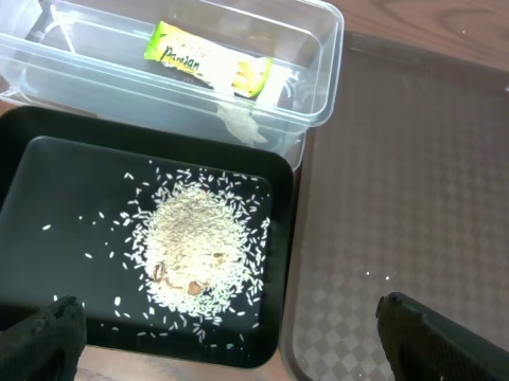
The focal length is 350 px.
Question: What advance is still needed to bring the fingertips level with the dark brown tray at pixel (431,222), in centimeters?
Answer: 24.6 centimeters

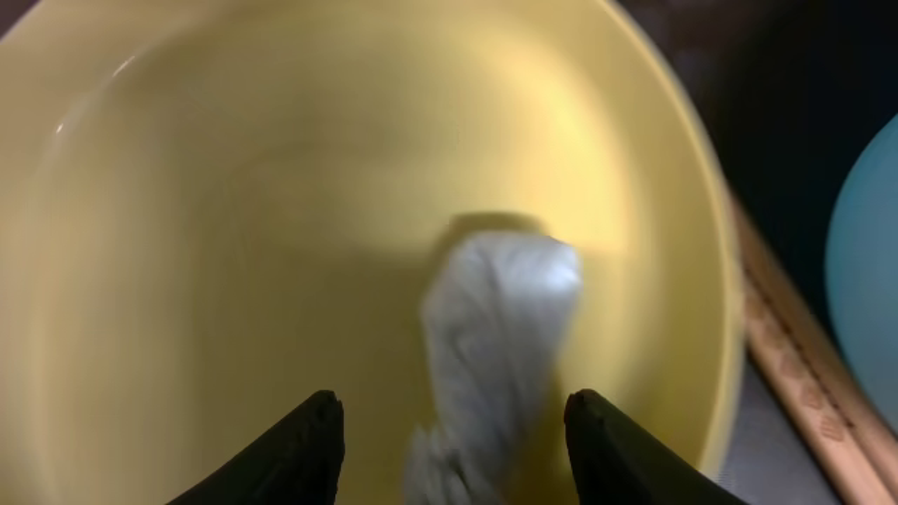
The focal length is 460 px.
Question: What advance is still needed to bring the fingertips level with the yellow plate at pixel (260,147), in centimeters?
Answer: 5.5 centimeters

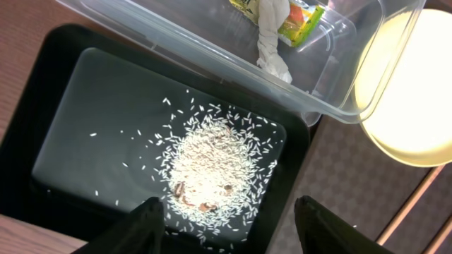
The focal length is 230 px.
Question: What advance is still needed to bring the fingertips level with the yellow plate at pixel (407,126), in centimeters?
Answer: 18.7 centimeters

